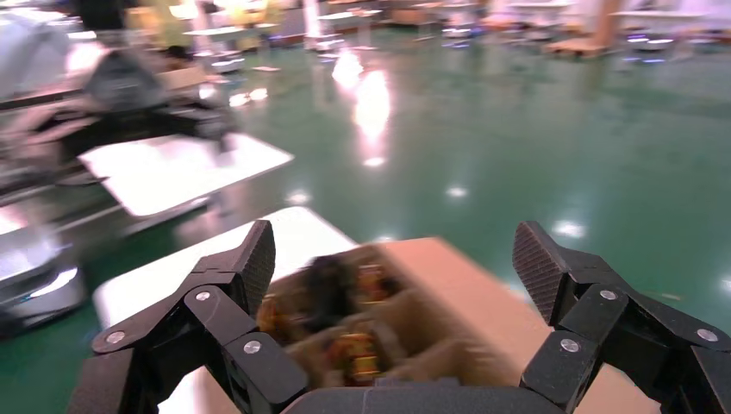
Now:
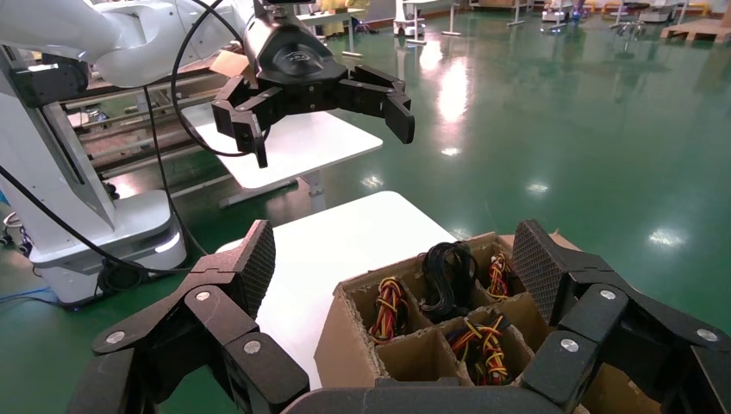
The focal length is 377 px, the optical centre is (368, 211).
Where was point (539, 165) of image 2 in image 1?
[454, 170]
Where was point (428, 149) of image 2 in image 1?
[348, 161]
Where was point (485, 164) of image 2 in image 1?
[402, 173]
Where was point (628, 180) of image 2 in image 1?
[528, 180]
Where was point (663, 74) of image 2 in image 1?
[552, 84]
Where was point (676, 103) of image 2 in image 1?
[563, 110]
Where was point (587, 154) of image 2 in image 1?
[492, 159]
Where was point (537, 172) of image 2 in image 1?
[453, 178]
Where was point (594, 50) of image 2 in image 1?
[494, 64]
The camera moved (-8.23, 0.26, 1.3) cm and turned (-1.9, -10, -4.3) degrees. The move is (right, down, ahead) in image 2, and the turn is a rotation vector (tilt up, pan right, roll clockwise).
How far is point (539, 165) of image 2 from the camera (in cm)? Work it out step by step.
Match in image 1: (454, 170)
Lens distortion: small
Corrected for the turn = (454, 170) rotated by (1.9, 10, 4.3) degrees = (531, 164)
Shift in x = 531 − 539 = -8 px, too small to triangulate
Depth ≈ 257.5 cm
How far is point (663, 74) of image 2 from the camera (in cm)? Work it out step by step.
Match in image 1: (552, 84)
Lens distortion: small
Corrected for the turn = (552, 84) rotated by (1.9, 10, 4.3) degrees = (656, 73)
Shift in x = 656 − 663 = -7 px, too small to triangulate
Depth ≈ 397.6 cm
